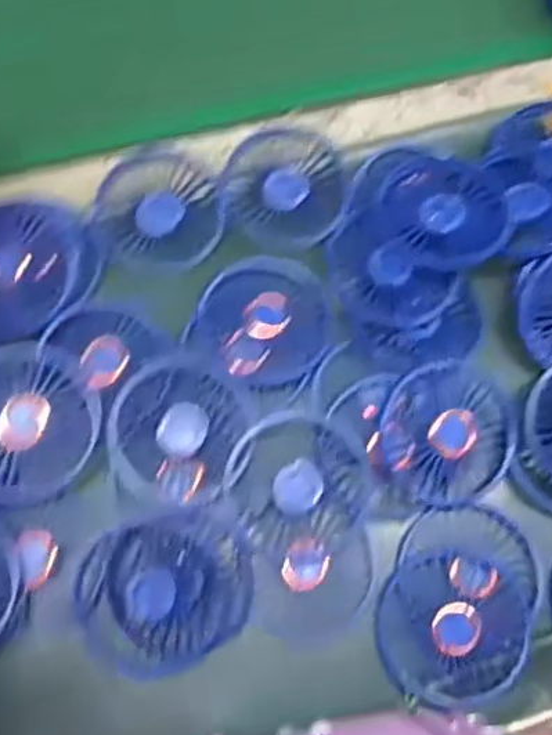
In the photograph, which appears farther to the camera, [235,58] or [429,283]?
[235,58]

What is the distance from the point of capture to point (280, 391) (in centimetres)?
51.1

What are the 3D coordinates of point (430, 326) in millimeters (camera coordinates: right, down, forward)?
(101, -27, 520)

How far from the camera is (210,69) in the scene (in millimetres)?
727

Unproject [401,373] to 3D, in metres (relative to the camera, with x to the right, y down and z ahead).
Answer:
(0.080, 0.004, 0.509)

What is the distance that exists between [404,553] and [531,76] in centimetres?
35.7

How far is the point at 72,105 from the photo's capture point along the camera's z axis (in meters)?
0.70

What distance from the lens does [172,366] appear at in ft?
1.66

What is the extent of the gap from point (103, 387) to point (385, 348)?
0.595 feet

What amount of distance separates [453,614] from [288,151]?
12.91 inches

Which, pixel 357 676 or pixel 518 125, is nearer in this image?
pixel 357 676

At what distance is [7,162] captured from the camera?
68.9cm

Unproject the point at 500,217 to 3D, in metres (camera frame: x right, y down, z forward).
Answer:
(0.148, -0.099, 0.524)

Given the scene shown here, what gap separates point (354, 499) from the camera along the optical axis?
0.50 meters

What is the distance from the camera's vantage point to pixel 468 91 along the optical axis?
1.907 feet

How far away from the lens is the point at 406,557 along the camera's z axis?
0.49 m

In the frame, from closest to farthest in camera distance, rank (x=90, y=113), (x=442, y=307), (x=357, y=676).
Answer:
(x=357, y=676)
(x=442, y=307)
(x=90, y=113)

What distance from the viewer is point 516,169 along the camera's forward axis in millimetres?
546

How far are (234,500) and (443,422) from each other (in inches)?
5.36

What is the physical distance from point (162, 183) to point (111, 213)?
0.141 ft

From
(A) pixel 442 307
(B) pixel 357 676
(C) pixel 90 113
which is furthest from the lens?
(C) pixel 90 113

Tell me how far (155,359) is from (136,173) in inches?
5.75
